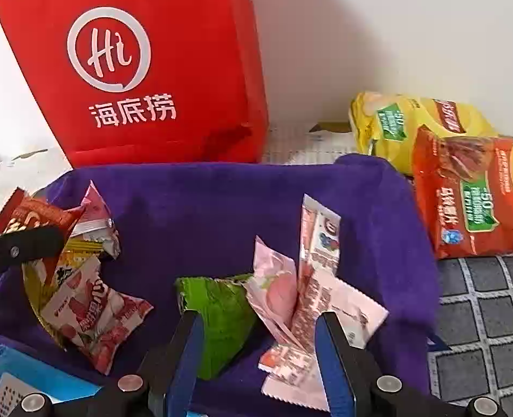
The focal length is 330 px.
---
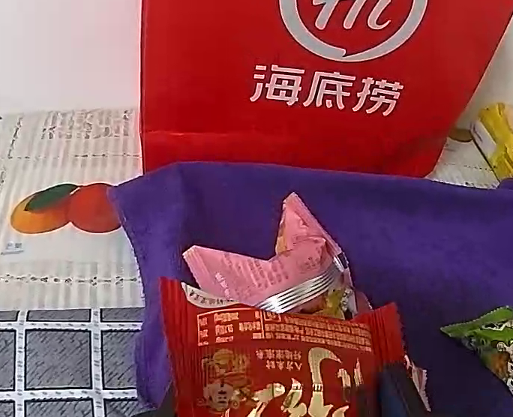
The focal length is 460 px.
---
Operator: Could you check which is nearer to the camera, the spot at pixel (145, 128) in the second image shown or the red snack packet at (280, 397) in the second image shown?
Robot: The red snack packet at (280, 397) in the second image shown.
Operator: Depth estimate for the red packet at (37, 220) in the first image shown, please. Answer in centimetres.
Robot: 17.6 cm.
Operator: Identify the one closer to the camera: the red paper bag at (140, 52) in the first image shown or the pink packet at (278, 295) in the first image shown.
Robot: The pink packet.
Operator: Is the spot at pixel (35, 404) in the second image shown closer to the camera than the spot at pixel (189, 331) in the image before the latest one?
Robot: No.
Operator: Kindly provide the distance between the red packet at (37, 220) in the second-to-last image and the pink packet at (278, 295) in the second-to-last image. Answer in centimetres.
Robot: 15.4 cm.
